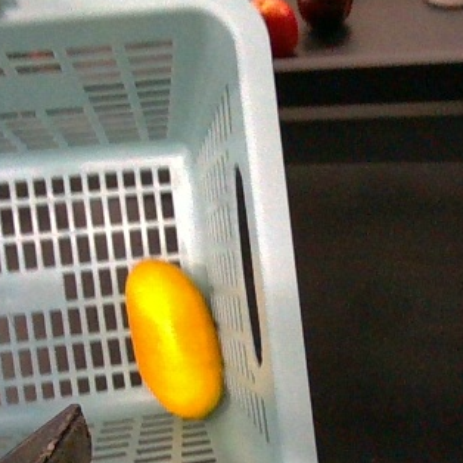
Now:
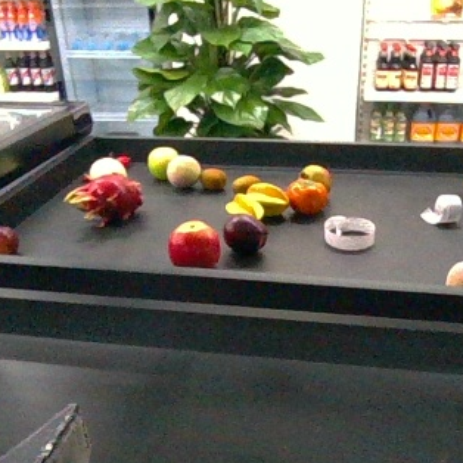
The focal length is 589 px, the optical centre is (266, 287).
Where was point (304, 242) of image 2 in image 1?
[399, 2]
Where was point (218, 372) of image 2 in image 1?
[320, 186]
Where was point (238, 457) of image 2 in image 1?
[358, 288]
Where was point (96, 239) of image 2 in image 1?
hidden
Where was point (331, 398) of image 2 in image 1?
[458, 206]
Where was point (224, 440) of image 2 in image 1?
[340, 268]
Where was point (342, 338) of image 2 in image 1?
out of view
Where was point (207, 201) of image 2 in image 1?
out of view
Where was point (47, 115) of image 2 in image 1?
out of view
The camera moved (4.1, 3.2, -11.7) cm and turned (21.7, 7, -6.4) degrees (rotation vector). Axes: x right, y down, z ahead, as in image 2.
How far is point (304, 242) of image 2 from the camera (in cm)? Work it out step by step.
Match in image 1: (399, 2)
Lens distortion: small
With the camera's turn undone = (399, 2) rotated by (-21.7, -7, 6.4) degrees = (331, 258)
Parallax in x = 331 − 304 = 27 px
Pixels from centre = 331 − 266 = 65 px
Depth = (focal length × move right − pixels from centre × move ahead) / parallax = (589 × 4.1 − 65 × (-11.7)) / 27 = (2414.9 − (-760.5)) / 27 = 3175.4 / 27 = 117.6 cm
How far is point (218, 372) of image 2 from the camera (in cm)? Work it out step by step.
Match in image 1: (320, 186)
Lens distortion: small
With the camera's turn undone = (320, 186) rotated by (-21.7, -7, 6.4) degrees = (246, 414)
Parallax in y = 414 − 372 = 42 px
Pixels from centre = 414 − 287 = 127 px
Depth = (focal length × move down − pixels from centre × move ahead) / parallax = (589 × 3.2 − 127 × (-11.7)) / 42 = (1884.8 − (-1485.9)) / 42 = 3370.7 / 42 = 80.3 cm
